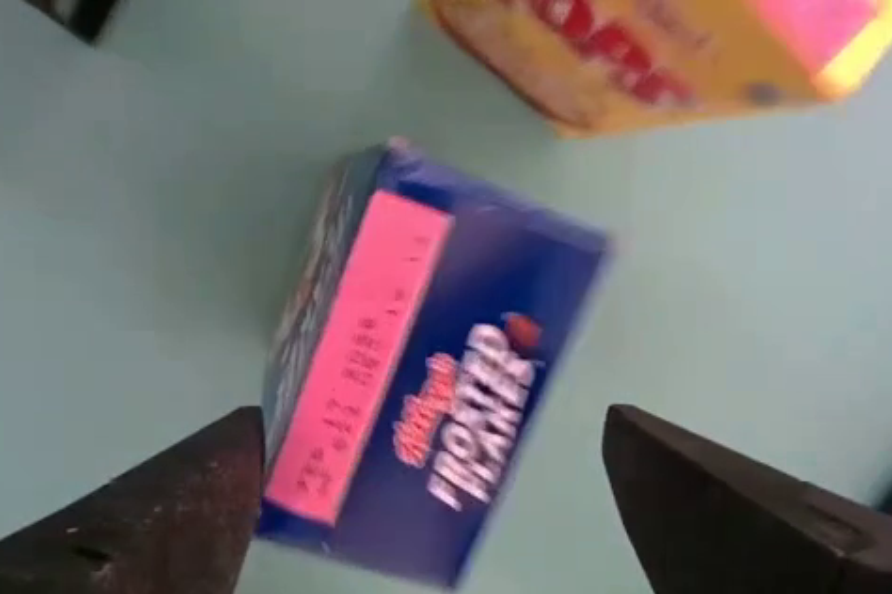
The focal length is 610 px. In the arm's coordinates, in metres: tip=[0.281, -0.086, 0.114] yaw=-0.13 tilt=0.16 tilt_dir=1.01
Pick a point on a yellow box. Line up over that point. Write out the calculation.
Yellow box: at (678, 53)
Spot straight below the gripper: (452, 435)
Error right in the image ≈ 0.048 m
Error up in the image ≈ 0.071 m
Image right, in the arm's axes = (cos(yaw), sin(yaw)) = (cos(-0.13), sin(-0.13)) = (0.992, -0.130)
Image up, in the arm's axes = (-sin(yaw), cos(yaw)) = (0.130, 0.992)
Move = error right · image right + error up · image up = 0.048 · (0.992, -0.130) + 0.071 · (0.130, 0.992) = (0.057, 0.064) m
New position = tip + move = (0.281, -0.086) + (0.057, 0.064) = (0.338, -0.022) m
Distance to move = √(0.057² + 0.064²) = 0.086 m
Lined up before the move (within 0.02 m)? 0.086 ≥ 0.02, so no
